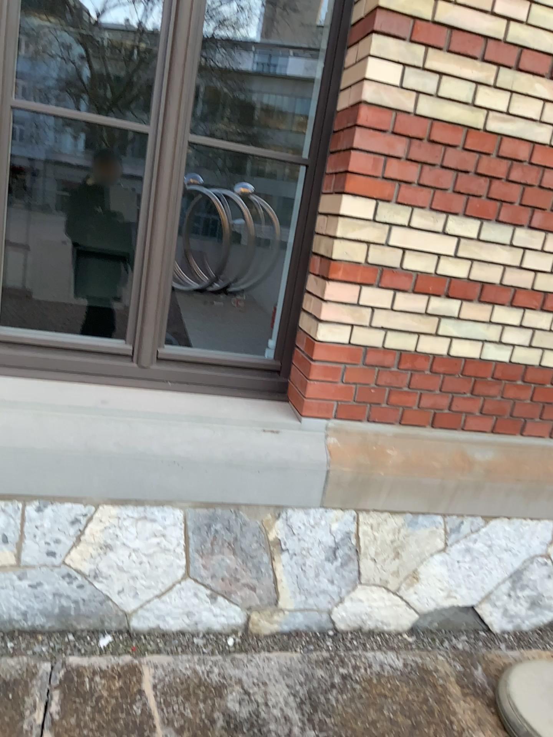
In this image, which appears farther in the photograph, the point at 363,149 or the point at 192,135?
the point at 192,135

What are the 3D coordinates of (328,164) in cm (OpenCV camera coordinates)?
(19, -69, 216)

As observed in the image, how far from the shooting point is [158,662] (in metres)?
2.04

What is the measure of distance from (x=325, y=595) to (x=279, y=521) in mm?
393

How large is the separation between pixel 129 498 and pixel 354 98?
1523 millimetres

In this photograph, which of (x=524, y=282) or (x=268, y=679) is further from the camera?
(x=524, y=282)

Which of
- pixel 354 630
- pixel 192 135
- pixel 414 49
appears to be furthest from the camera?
pixel 354 630

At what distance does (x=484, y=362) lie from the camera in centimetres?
231

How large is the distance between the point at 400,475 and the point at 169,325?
3.38 ft

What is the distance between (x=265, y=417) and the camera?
2211 mm

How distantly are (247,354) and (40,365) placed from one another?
765 millimetres

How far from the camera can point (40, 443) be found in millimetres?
1922

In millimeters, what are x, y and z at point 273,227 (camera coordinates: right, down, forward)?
(-8, -579, 2658)

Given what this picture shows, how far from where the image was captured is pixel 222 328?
247cm

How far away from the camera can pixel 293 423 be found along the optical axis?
2211 mm

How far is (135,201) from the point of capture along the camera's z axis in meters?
2.14

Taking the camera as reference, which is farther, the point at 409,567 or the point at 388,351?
the point at 409,567

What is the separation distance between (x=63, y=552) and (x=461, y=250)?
5.60 feet

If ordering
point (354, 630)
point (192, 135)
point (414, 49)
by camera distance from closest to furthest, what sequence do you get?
point (414, 49) → point (192, 135) → point (354, 630)

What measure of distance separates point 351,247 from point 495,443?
0.98 meters

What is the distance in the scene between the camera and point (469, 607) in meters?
2.51

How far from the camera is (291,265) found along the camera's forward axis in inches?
90.4

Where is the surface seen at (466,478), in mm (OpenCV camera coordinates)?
(727, 447, 2324)
